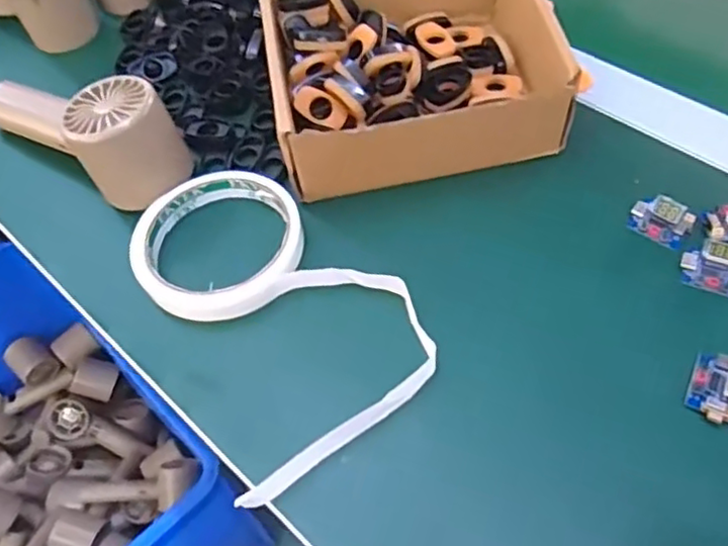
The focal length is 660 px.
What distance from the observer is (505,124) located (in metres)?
0.362

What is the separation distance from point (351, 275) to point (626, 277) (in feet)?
0.478

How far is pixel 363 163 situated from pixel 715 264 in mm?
193

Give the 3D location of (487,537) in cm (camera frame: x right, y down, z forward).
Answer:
(6.5, 13.9, 34.7)

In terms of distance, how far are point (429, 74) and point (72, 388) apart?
790mm

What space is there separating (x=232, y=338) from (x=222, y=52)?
0.217m

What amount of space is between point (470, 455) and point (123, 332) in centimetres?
20.1

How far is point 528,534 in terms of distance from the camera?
33.8 centimetres

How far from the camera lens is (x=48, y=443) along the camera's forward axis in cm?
96.4

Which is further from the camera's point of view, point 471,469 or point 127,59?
point 127,59

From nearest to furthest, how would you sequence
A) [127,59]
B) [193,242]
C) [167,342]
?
[167,342], [193,242], [127,59]

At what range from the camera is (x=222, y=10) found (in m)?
0.481

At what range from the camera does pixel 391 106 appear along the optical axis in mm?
393

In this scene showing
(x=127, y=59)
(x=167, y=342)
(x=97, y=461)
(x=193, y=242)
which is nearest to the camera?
(x=167, y=342)

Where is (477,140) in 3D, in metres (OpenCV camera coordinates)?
(0.065, -0.075, 0.369)

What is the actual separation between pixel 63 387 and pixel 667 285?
3.021 ft

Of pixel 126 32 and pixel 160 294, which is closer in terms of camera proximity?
pixel 160 294

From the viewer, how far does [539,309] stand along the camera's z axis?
1.178 feet

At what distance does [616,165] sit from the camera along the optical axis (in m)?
0.376

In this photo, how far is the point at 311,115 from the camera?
0.399 meters

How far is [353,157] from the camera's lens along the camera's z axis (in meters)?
0.364

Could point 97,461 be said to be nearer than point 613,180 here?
No

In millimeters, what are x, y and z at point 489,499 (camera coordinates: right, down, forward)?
(67, 121, 351)
